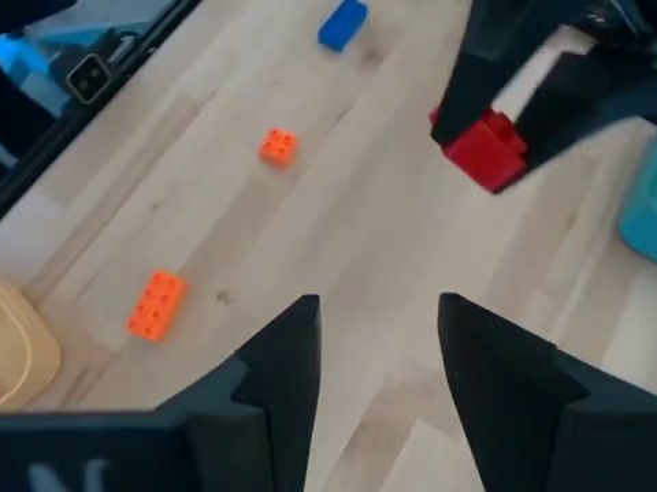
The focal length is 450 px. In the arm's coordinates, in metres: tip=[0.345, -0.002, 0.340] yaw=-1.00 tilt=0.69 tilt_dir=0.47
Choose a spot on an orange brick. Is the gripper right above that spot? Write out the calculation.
Orange brick: pixel (158, 302)
Spot straight below the gripper: (316, 377)
Offset right in the image ≈ -0.156 m
Offset up in the image ≈ 0.068 m
Image right, in the arm's axes = (cos(yaw), sin(yaw)) = (cos(-1.00), sin(-1.00)) = (0.540, -0.841)
Image up, in the arm's axes = (-sin(yaw), cos(yaw)) = (0.841, 0.540)
Move = offset right × image right + offset up × image up = -0.156 × (0.540, -0.841) + 0.068 × (0.841, 0.540) = (-0.027, 0.168) m
Goal = tip + move = (0.345, -0.002) + (-0.027, 0.168) = (0.318, 0.166) m
Length of the move = √((-0.027)² + 0.168²) = 0.170 m
Lined up (within 0.02 m)? 0.170 ≥ 0.02, so no
